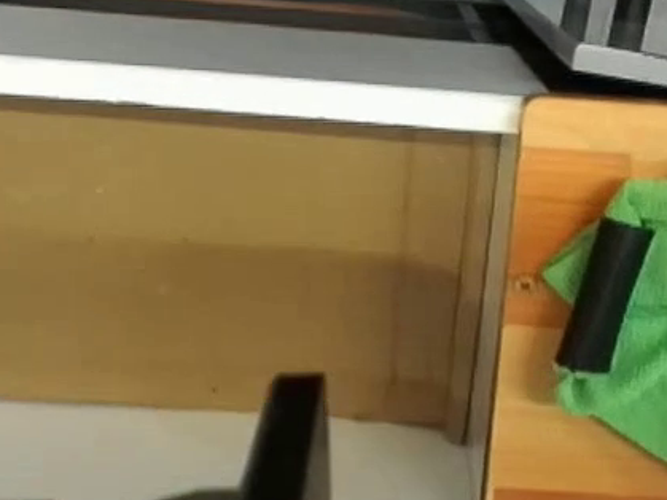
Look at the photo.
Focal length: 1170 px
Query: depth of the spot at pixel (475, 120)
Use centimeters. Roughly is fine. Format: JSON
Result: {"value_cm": 39}
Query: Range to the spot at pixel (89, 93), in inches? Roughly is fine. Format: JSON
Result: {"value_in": 16}
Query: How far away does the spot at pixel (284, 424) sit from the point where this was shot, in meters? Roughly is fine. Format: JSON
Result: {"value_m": 0.14}
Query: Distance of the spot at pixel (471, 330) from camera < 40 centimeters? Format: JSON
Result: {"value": false}
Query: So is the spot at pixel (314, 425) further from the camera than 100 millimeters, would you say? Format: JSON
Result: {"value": true}
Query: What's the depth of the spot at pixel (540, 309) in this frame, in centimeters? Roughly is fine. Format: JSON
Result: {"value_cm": 39}
